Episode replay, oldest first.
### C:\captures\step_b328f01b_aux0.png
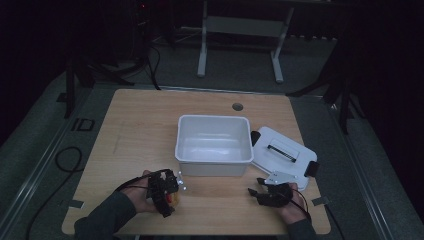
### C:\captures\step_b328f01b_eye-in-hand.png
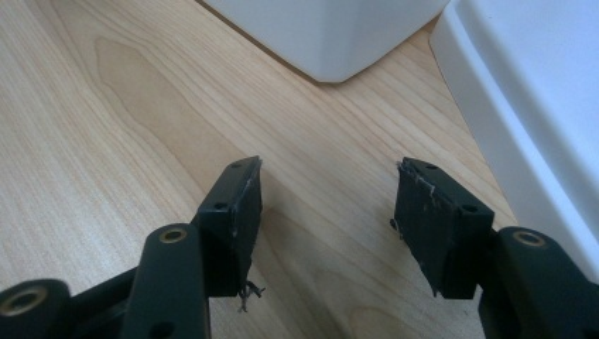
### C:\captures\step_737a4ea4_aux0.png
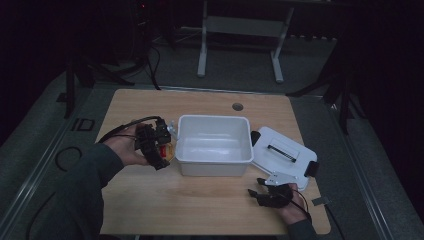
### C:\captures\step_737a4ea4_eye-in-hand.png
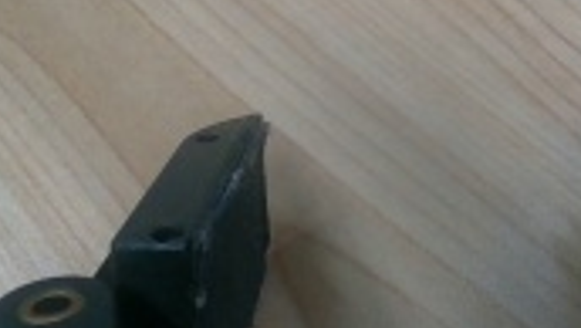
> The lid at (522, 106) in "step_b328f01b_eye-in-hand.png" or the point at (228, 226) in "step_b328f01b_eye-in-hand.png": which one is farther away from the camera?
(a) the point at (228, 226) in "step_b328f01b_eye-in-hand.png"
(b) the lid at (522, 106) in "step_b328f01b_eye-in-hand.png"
(b)
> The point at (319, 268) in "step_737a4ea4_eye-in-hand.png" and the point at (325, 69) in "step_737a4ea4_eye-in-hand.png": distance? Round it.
4 centimetres
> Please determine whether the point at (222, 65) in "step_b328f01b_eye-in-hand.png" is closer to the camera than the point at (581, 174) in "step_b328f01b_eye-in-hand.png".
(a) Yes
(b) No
(b)
